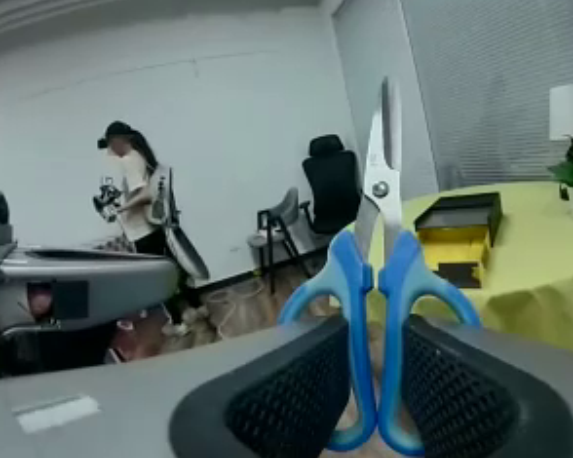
Input: What depth does the camera see the spot at 507,117 at? (in meters) No need to be exact.
Output: 1.0
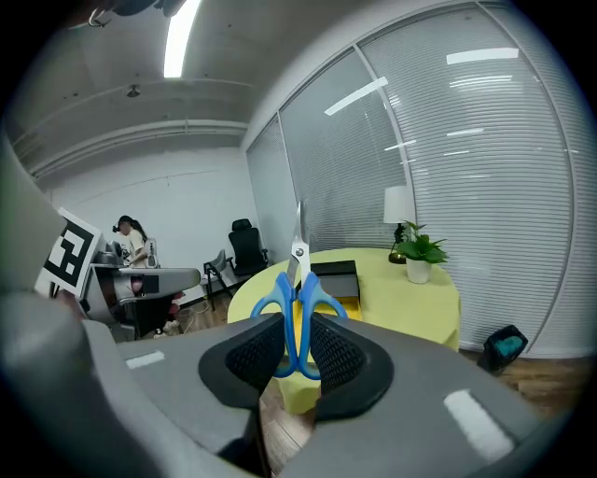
Input: What depth does the camera see the container at 338,274 at? (in meters) No need to be exact.
Output: 0.5
